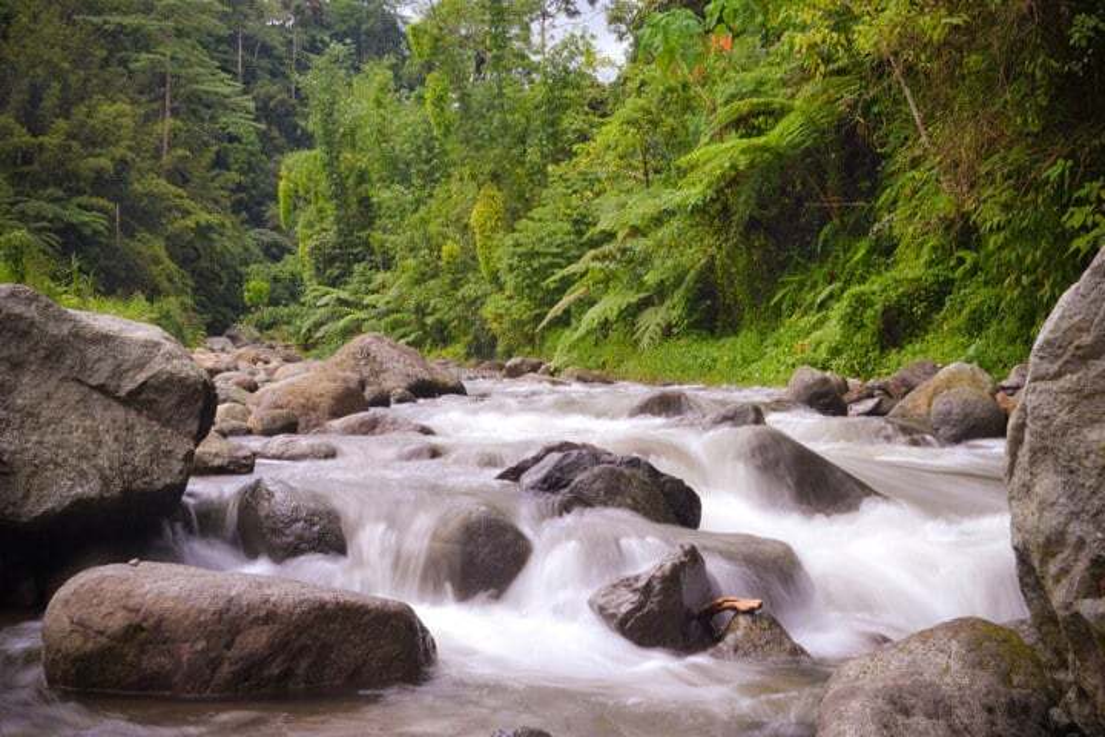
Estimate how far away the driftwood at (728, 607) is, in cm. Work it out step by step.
Edge pixels: (701, 611), (763, 606)
Real size ≈ 30.5 cm
Apparent size = √((763 − 701)² + (611 − 606)²) = 62 px
Focal length ≈ 920 px
Depth = focal length × real size / apparent size = 920 × 30.5 / 62 = 452.6 cm
